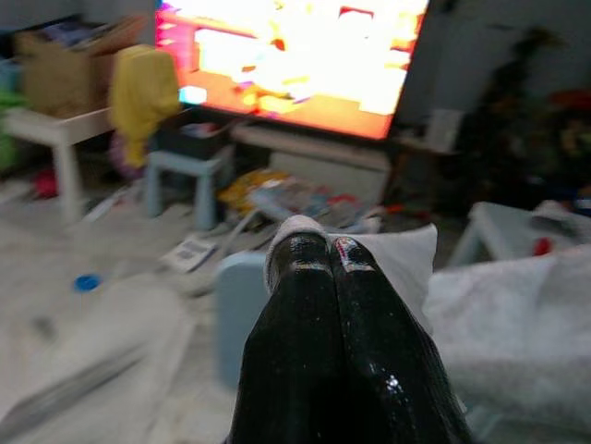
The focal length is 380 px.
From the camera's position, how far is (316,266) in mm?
75

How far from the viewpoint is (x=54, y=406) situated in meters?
0.849

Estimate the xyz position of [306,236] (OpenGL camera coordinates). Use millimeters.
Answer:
(2, -4, -94)

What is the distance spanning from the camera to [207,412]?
892 mm

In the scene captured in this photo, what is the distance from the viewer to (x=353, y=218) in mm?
1406

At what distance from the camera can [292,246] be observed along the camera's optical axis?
0.087 metres

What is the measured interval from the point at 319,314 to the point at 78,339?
112.4 cm

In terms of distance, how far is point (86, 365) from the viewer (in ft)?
3.040

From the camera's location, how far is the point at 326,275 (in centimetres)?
7.4

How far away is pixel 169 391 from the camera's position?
91.2 centimetres

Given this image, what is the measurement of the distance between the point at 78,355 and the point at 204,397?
1.111ft

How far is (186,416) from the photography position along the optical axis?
875 mm

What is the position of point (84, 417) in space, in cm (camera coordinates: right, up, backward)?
(-48.5, -44.4, -84.0)

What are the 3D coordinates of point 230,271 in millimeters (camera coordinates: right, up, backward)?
(-76, -56, -414)
